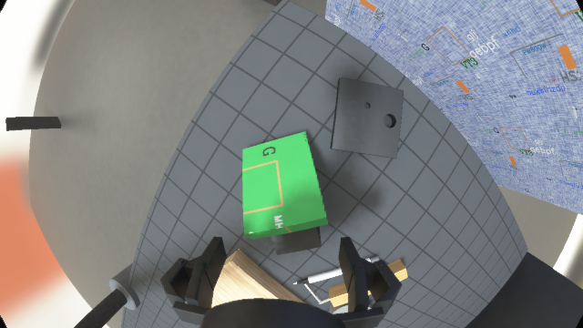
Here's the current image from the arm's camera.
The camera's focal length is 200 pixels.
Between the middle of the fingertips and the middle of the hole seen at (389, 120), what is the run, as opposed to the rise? Roughly 0.151 m.
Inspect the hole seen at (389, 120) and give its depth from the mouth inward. Roughly 0.012 m.
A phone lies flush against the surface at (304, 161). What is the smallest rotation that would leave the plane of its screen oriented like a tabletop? Roughly 42°.
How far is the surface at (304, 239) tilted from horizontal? Roughly 0°.
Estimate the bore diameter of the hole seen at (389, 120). Roughly 0.015 m.
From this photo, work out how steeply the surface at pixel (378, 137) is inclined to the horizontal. Roughly 0°.
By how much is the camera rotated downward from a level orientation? Roughly 81°.
